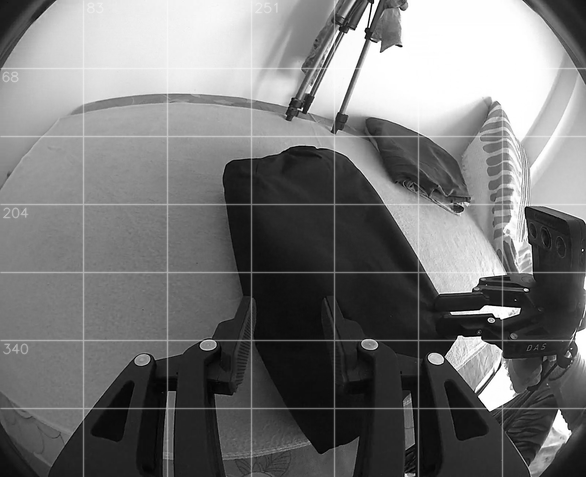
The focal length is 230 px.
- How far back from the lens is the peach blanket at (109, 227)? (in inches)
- 5.9 inches or so.
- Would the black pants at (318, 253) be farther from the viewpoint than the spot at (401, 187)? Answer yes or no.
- no
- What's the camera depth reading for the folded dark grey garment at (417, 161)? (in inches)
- It's roughly 15.5 inches from the lens.
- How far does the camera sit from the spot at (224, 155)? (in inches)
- Roughly 10.2 inches from the viewpoint.
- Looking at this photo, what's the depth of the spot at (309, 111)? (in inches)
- It's 18.8 inches away.
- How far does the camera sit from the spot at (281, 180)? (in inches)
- It's 8.5 inches away.
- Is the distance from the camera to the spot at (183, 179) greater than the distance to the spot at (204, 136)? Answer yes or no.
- no
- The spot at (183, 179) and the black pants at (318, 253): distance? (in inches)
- Best guess: 6.3 inches.
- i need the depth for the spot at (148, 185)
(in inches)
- Roughly 7.6 inches from the viewpoint.
